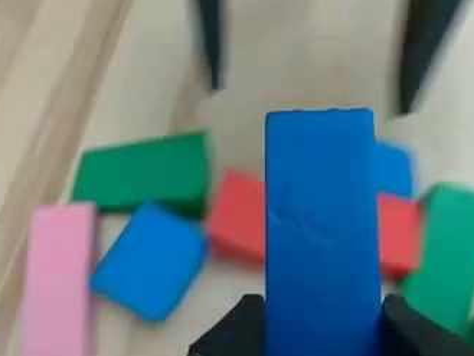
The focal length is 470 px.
(1) After spinning the image a half circle, would the cyan block @ x=147, y=268 lie right or left of centre?
Solution: Right
(2) A hand reaching in from which edge of the photo is less likely to knock the cyan block @ x=147, y=268, right or left?
Solution: Right
